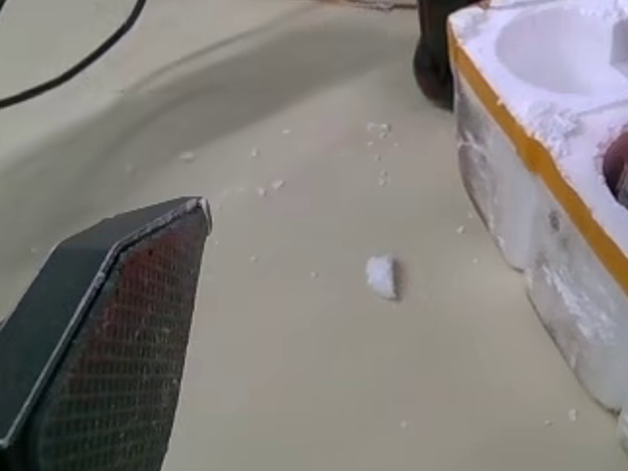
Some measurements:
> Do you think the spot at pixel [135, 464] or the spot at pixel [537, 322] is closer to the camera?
The spot at pixel [135, 464] sits closer.
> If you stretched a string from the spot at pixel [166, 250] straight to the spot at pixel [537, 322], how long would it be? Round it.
roughly 12 inches
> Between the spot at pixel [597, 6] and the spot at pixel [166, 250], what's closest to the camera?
The spot at pixel [166, 250].
